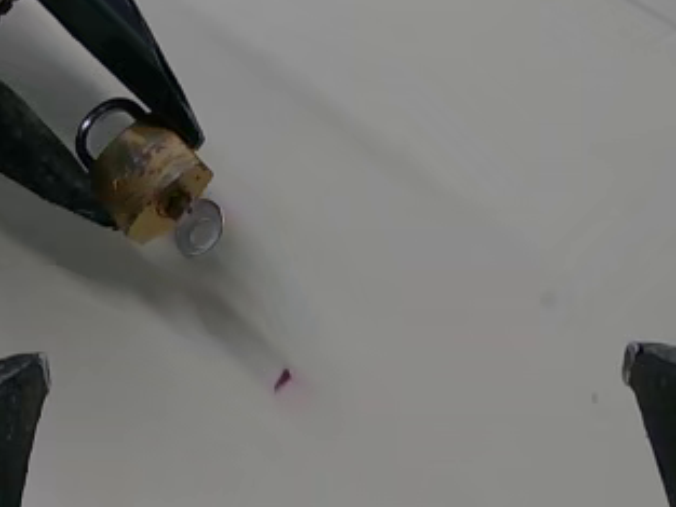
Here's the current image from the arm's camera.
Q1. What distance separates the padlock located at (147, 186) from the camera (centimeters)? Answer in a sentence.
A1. The padlock located at (147, 186) appears at a camera distance of 17.9 cm.

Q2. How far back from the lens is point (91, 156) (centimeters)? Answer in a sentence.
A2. Point (91, 156) sits 18.6 cm from the camera.

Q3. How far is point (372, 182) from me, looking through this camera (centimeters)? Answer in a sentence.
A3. Point (372, 182) is at a depth of 25.1 cm.

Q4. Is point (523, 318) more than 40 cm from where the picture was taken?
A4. No

